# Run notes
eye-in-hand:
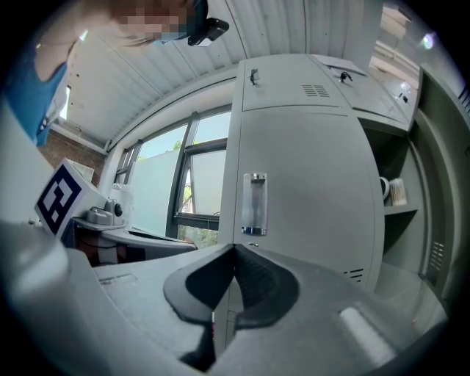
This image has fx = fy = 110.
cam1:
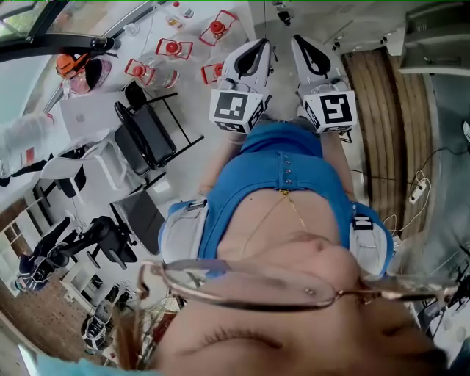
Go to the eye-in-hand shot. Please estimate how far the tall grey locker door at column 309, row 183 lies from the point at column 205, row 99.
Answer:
Roughly 1.77 m
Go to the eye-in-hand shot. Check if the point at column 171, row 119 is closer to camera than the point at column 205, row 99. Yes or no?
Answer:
No
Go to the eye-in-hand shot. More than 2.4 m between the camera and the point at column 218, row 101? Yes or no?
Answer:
No
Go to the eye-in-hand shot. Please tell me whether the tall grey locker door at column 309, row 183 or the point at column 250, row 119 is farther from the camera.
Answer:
The point at column 250, row 119
